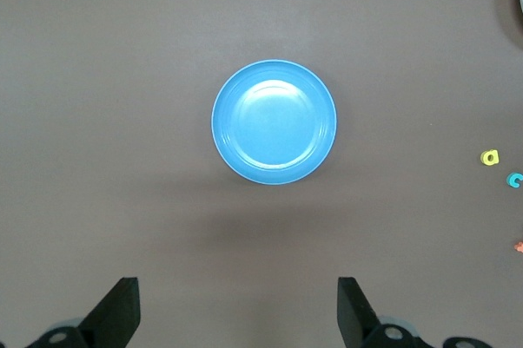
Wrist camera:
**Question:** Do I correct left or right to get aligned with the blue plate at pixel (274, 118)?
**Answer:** right

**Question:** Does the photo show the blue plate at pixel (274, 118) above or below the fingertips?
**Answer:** above

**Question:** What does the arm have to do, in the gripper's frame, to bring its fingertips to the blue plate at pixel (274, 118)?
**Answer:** right by 31 millimeters, then up by 91 millimeters, then forward by 393 millimeters

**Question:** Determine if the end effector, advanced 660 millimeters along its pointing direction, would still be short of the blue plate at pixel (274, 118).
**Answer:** no

